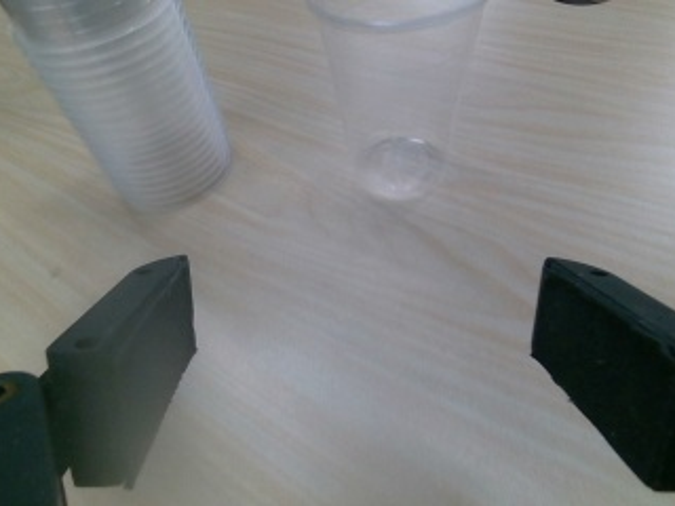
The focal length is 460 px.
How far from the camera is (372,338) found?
0.18 m

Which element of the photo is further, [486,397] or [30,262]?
[30,262]

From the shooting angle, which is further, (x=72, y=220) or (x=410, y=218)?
(x=72, y=220)

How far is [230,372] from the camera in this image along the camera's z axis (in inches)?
7.10

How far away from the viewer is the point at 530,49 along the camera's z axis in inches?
11.67

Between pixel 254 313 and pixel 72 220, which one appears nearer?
pixel 254 313

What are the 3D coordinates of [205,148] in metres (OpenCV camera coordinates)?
(-0.068, -0.054, 0.235)

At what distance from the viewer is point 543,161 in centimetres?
23.4

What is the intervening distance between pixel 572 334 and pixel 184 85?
0.19 m

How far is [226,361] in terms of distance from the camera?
0.18 meters

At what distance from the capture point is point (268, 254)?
21.5 cm

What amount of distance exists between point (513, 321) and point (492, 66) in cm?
18.2

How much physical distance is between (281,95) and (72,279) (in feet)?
0.54

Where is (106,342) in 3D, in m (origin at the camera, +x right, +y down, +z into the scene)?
(-0.033, 0.013, 0.064)

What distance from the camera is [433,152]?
22.5 cm

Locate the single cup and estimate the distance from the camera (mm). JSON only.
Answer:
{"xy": [397, 89], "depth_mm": 192}

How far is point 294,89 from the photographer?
0.30 meters

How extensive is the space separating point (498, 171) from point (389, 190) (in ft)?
0.18
